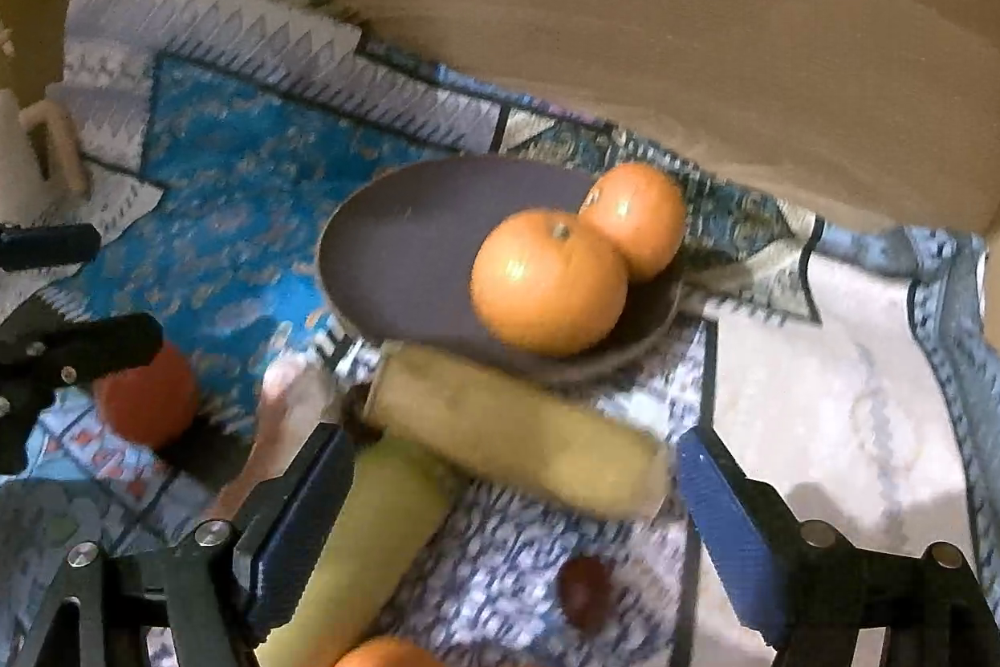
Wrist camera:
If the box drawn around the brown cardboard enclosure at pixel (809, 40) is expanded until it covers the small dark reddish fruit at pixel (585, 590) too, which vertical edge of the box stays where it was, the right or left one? right
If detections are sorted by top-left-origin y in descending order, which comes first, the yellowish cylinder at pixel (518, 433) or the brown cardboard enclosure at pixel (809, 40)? the yellowish cylinder
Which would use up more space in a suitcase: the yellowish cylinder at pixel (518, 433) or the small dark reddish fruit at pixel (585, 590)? the yellowish cylinder
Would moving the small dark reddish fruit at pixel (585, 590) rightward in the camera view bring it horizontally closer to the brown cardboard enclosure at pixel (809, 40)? yes
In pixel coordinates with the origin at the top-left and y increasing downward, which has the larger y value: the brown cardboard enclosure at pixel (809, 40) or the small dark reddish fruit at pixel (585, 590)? the small dark reddish fruit
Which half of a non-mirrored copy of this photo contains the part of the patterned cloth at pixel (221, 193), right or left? left
